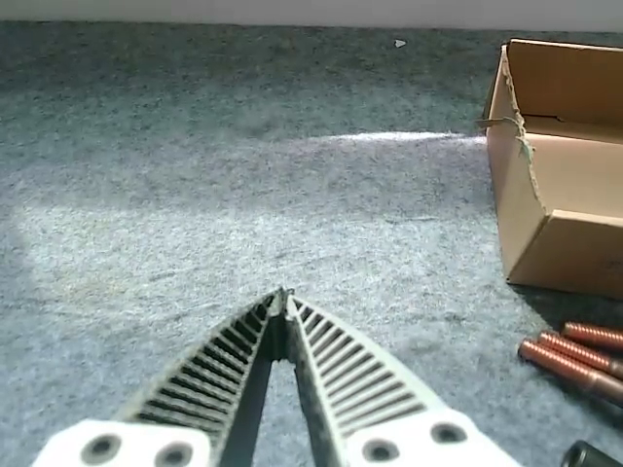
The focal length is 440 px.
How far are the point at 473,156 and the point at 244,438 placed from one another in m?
0.245

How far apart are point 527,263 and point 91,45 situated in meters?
0.382

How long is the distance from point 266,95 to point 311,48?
0.263 ft

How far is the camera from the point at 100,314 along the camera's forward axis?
210 mm

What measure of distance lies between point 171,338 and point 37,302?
0.237 feet

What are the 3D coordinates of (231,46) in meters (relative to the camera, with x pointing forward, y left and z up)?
(0.378, 0.069, 0.161)

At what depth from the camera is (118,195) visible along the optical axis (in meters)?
0.262

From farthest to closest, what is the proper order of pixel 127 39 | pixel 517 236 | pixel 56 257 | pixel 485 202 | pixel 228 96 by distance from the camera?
pixel 127 39 → pixel 228 96 → pixel 485 202 → pixel 56 257 → pixel 517 236

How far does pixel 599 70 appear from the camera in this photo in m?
0.277

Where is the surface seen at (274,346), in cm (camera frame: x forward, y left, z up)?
(12.2, 1.0, -3.2)

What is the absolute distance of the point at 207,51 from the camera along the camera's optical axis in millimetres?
373

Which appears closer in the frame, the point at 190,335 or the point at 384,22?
the point at 190,335

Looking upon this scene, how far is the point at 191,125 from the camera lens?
0.306 metres

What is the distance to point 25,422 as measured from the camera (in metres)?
0.178

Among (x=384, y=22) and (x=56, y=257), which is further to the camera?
(x=384, y=22)

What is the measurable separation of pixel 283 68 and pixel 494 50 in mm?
180

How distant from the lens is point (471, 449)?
0.071 meters

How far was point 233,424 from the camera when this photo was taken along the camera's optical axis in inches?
3.28

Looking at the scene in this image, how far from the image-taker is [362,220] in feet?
0.817

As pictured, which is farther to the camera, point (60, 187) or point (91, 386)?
point (60, 187)

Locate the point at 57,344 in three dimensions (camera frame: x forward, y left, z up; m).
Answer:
(0.200, 0.115, -0.051)

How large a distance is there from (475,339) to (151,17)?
1.282 feet

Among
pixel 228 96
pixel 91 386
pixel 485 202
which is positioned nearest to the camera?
pixel 91 386
